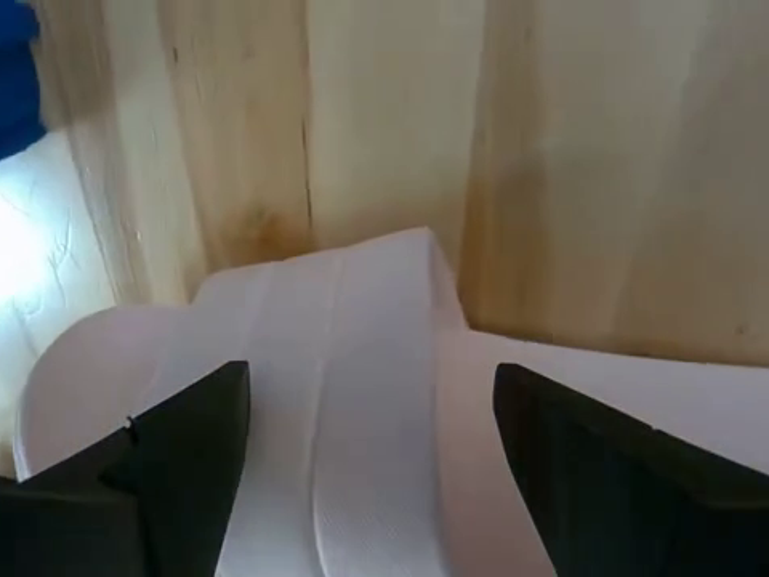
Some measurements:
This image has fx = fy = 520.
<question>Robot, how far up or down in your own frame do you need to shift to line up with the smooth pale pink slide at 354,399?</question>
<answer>Down 0.1 in.</answer>
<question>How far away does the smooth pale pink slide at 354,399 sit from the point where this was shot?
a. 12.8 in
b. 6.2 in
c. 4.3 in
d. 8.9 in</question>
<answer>c</answer>
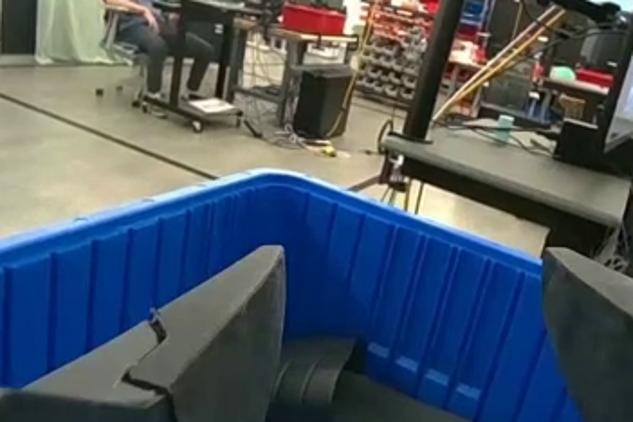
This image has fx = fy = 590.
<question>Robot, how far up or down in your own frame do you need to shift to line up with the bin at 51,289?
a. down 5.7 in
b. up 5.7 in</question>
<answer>a</answer>
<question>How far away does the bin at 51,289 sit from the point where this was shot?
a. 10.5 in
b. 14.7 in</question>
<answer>b</answer>
